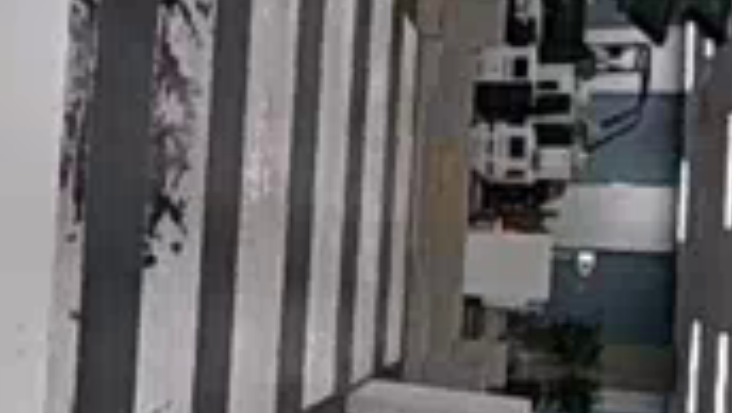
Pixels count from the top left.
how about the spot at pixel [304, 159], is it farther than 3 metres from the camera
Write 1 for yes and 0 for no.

1

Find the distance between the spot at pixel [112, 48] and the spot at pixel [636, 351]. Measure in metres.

It's about 12.25 metres.

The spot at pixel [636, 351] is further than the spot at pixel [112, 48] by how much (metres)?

Around 11.23 metres, I think.

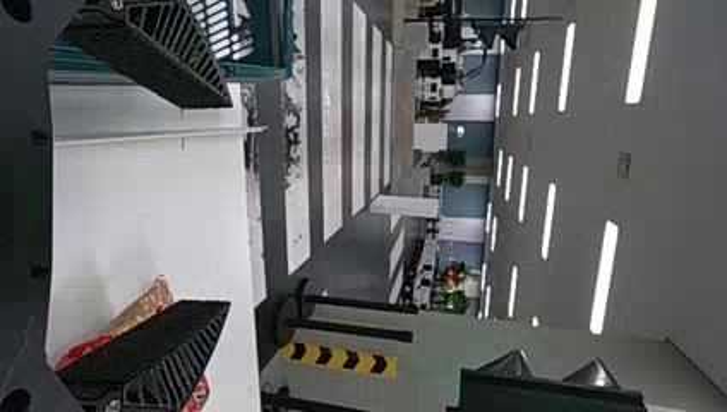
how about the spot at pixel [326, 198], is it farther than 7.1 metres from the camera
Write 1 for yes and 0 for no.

0

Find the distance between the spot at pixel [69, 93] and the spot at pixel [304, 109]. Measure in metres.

It's about 2.44 metres.

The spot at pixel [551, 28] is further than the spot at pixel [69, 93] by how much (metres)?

Around 6.42 metres, I think.

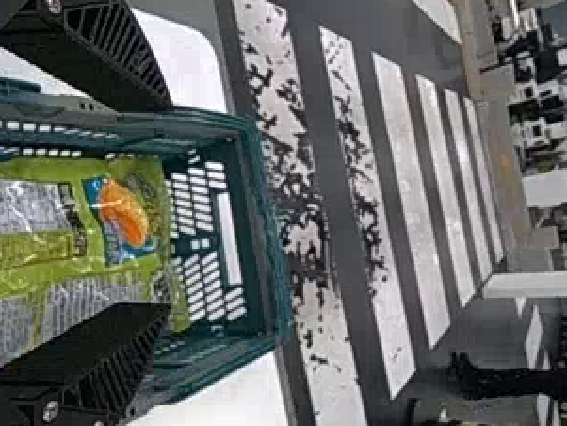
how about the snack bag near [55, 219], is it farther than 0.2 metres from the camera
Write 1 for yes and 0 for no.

1

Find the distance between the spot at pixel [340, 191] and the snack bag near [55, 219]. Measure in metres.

It's about 2.04 metres.

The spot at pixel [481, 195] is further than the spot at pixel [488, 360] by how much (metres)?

Around 0.88 metres, I think.

